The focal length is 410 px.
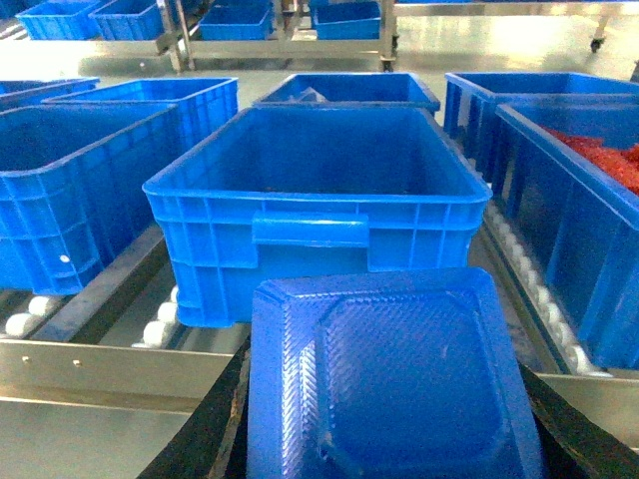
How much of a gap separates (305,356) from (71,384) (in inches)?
18.97

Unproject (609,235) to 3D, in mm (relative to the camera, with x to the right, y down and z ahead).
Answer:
(256, -13, 368)

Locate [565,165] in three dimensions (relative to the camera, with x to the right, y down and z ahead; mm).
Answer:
(258, -93, 441)

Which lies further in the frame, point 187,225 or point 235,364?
point 187,225

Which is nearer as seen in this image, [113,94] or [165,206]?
[165,206]

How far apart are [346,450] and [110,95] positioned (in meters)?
1.23

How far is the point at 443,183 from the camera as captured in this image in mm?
506

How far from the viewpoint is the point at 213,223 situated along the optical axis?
0.37 metres

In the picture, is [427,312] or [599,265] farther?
[599,265]

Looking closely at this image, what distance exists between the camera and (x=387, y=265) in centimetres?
38.8

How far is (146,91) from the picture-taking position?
1189 millimetres

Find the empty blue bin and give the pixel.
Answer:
(319,205)

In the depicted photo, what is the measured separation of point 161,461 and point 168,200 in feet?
1.12

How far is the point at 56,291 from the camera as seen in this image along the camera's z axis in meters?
0.50

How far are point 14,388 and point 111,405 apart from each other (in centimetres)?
11.6

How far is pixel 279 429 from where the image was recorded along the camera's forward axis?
0.06 metres

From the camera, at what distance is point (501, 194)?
72.8 cm

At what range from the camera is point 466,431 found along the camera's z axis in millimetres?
62
